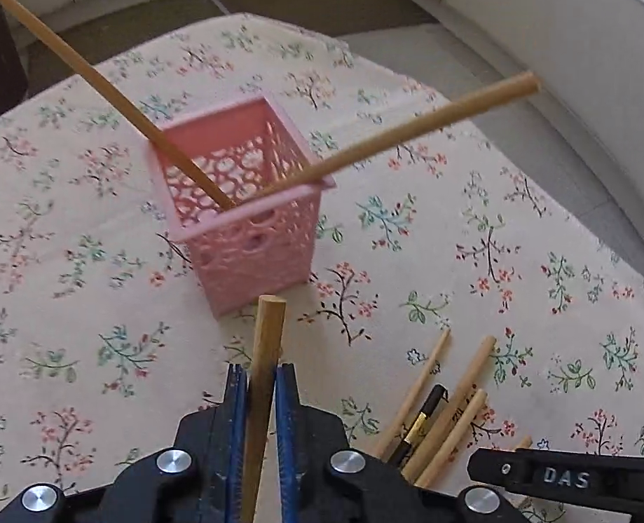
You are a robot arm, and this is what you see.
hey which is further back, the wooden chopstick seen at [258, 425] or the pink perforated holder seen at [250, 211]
The pink perforated holder
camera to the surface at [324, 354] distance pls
26.3 cm
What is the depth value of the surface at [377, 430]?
24.2 cm
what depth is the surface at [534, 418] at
25.1 cm
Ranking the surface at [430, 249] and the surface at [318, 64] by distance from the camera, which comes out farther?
The surface at [318, 64]
